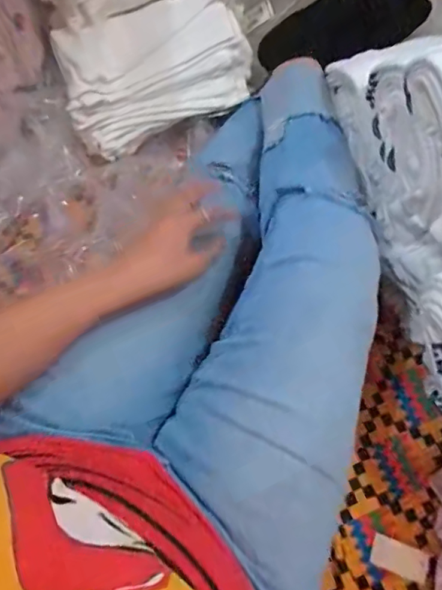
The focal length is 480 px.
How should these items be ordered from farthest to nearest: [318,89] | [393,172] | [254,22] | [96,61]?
[254,22], [96,61], [318,89], [393,172]

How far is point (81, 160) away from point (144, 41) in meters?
0.18

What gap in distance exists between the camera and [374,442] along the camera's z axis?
570 mm

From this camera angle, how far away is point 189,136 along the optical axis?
65.6 cm

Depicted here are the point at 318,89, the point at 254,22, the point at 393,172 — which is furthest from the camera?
the point at 254,22

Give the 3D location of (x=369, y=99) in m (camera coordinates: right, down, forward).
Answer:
(0.158, -0.209, 0.502)

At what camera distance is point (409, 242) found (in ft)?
1.72

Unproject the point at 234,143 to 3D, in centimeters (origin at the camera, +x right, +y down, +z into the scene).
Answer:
(1.6, -18.7, 57.3)

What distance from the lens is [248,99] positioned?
0.65m

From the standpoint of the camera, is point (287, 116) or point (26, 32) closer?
point (287, 116)

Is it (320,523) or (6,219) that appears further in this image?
(6,219)

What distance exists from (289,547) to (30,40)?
685 mm

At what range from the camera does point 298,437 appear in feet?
1.35

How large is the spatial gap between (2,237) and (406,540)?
59.5 centimetres

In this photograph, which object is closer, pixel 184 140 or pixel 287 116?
pixel 287 116

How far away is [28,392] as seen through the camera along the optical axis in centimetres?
41.0

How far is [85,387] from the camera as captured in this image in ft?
1.39

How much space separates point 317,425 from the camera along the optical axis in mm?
419

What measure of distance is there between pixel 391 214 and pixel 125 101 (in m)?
0.36

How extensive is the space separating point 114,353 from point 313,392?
0.589 feet

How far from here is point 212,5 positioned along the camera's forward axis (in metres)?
0.60

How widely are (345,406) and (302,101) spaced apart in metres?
0.34

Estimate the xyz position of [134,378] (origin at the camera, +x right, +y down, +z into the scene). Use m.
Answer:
(-0.080, 0.074, 0.441)
